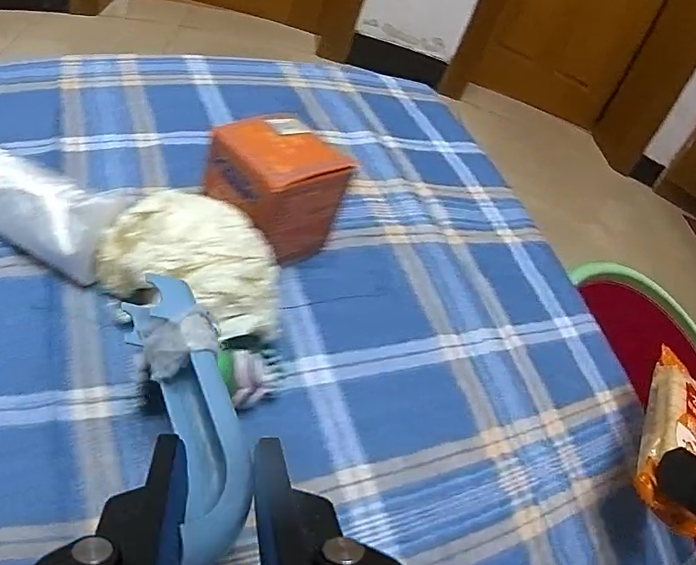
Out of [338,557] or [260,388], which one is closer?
[338,557]

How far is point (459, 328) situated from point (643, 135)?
2.196 meters

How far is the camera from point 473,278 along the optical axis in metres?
0.269

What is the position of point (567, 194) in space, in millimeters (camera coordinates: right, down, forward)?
(761, -301, 1656)

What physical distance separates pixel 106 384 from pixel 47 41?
1.630 metres

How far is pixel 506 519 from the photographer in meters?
0.185

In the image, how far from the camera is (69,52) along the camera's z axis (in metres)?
1.294

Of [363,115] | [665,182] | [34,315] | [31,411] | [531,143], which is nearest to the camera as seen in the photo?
[31,411]

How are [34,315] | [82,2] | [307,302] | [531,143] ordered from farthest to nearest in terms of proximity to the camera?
[531,143] → [82,2] → [307,302] → [34,315]

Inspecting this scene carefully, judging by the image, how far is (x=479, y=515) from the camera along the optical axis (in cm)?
18.3

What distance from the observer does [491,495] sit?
0.623 feet

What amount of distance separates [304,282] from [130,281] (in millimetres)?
80

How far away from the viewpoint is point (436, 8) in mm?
1567

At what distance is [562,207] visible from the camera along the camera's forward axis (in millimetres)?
1575

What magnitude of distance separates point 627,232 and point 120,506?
1938 millimetres

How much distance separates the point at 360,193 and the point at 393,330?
0.089 metres

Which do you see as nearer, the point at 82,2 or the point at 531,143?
the point at 82,2

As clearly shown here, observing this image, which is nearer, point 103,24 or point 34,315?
point 34,315

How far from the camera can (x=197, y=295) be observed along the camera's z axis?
0.532ft

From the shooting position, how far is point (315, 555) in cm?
7.2

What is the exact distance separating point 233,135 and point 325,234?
0.197 ft

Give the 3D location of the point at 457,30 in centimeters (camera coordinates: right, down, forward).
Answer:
(41.7, -86.2, 163.4)

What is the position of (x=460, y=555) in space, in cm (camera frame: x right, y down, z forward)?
(4.6, 9.7, 17.0)
